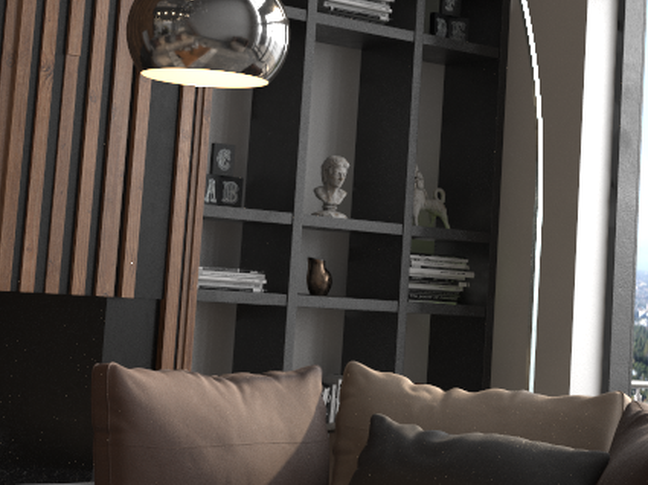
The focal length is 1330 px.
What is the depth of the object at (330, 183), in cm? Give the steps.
Endpoints: (332, 155), (330, 217)
Physical size ≈ 23.8 cm
Size in the image = √((332 - 330)² + (217 - 155)²) = 62 px
Distance = focal length · physical size / size in the image = 1330 · 23.8 / 62 = 510.5 cm
